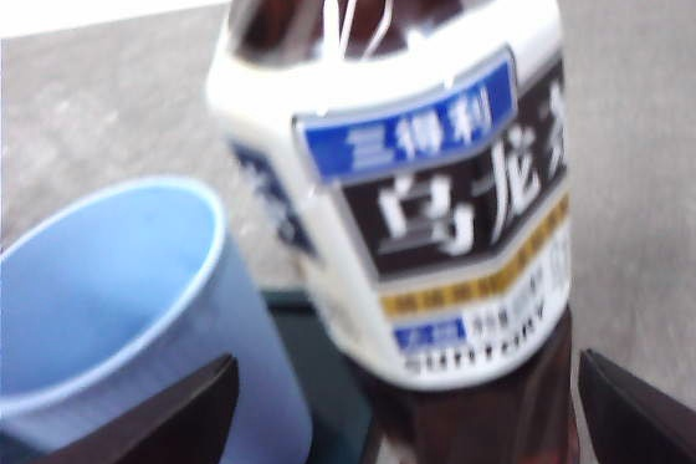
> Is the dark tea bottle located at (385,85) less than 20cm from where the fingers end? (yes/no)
Yes
